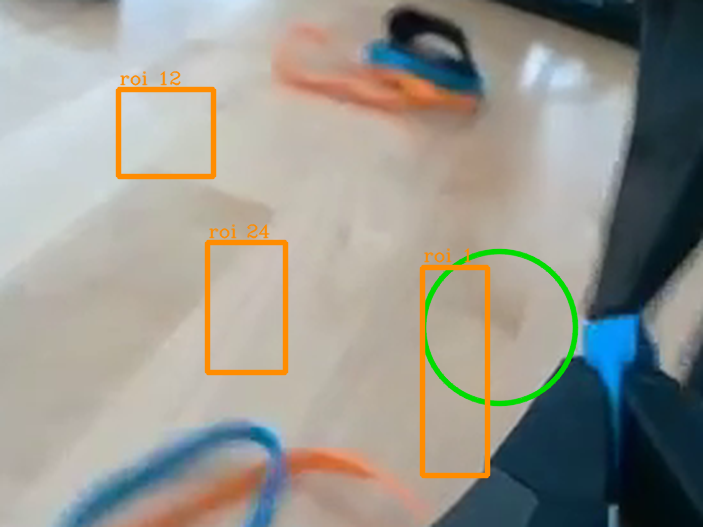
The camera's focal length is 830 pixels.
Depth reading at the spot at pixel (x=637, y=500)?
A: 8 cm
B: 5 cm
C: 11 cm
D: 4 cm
A
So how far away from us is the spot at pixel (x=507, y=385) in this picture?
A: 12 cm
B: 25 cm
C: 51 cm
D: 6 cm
B
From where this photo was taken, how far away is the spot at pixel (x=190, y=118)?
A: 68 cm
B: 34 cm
B
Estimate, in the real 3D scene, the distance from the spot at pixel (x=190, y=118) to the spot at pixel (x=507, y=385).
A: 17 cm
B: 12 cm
A
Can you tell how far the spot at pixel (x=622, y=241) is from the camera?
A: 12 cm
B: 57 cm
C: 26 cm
A
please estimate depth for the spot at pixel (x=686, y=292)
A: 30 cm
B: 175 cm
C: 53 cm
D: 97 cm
A
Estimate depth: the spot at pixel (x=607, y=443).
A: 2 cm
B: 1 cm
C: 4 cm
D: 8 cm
D
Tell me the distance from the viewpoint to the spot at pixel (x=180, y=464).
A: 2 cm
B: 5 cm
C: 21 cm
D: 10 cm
C
